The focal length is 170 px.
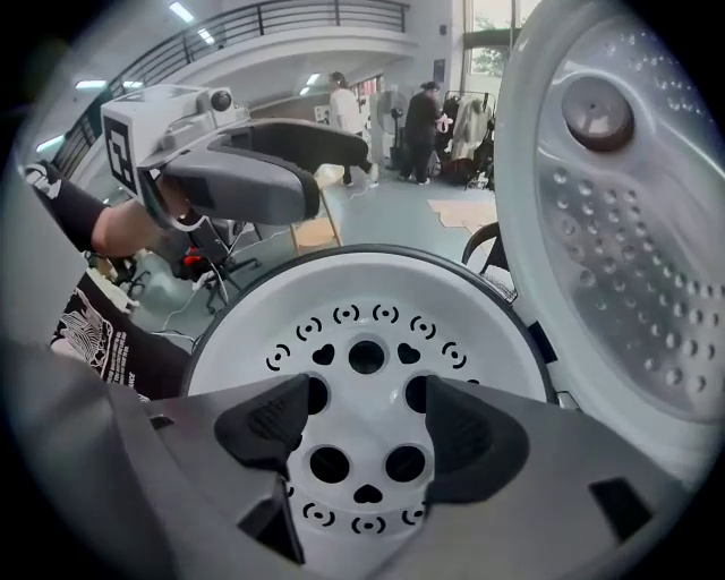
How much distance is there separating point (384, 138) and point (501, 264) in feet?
17.441

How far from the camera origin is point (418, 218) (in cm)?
217.3

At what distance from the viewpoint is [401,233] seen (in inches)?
78.92

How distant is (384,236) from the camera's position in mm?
2007

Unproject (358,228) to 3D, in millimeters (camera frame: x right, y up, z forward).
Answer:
(-86, 872, 2155)

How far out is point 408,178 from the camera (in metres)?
3.083

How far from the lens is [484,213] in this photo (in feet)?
7.271

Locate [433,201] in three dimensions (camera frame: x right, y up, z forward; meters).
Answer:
(1.081, 1.498, 2.441)

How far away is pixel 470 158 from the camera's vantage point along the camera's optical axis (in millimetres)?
2316

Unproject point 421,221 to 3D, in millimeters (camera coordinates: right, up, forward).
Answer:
(751, 978, 2122)

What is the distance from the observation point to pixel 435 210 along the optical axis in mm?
2268

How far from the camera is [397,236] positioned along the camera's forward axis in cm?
198.4

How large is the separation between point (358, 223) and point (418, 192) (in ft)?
4.559

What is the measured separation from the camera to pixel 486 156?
6.843 feet

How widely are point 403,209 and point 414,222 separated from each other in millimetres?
385
